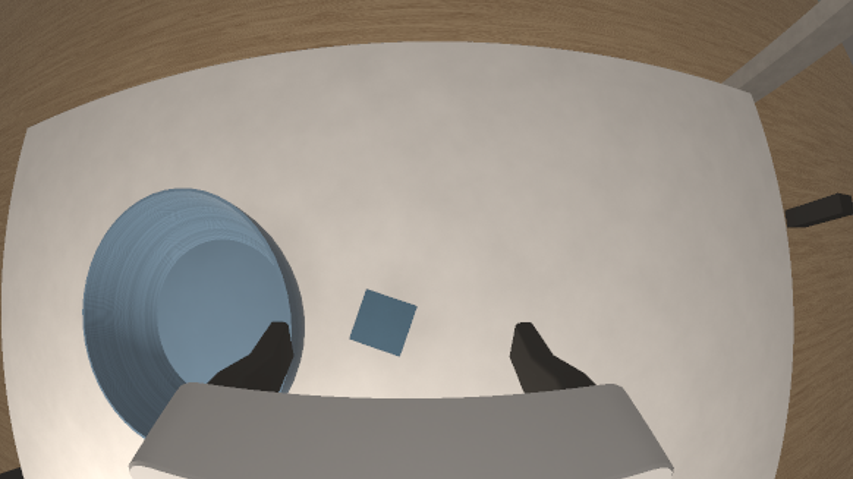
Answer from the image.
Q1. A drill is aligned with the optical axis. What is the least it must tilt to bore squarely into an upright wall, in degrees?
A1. 80

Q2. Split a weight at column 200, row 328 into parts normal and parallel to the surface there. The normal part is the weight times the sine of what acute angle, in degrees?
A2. 90

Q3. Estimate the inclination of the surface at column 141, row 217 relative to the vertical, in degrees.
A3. 3

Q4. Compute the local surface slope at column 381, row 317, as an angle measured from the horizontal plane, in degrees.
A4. 0

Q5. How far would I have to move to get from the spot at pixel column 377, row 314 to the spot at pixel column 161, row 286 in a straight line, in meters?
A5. 0.22

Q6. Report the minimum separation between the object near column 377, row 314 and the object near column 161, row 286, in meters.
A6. 0.03

